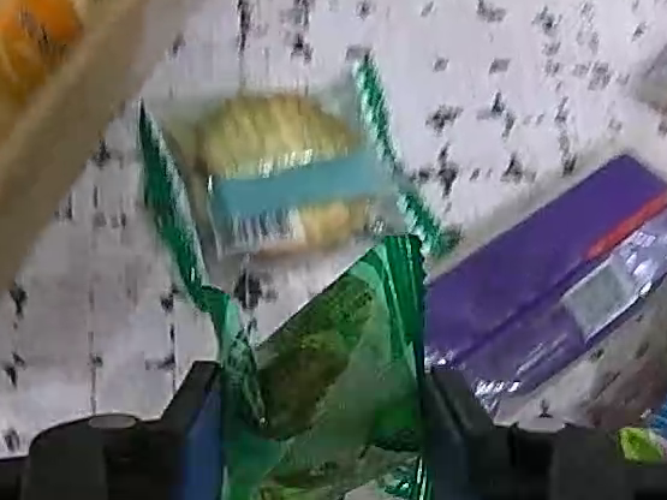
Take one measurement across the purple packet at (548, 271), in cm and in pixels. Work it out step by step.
Physical size: about 4.2 cm
Opposite edges: (514, 223), (597, 341)
Size in the image = sqrt((597 - 514)^2 + (341 - 223)^2) = 144 px
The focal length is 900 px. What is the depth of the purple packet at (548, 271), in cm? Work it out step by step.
Distance from the camera = focal length * physical size / size in the image = 900 * 4.2 / 144 = 26.2 cm
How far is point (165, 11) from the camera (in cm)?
20.3
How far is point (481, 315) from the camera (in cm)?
23.9
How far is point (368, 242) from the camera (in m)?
0.26
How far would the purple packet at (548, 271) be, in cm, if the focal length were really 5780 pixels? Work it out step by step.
Distance from the camera = focal length * physical size / size in the image = 5780 * 4.2 / 144 = 168.6 cm
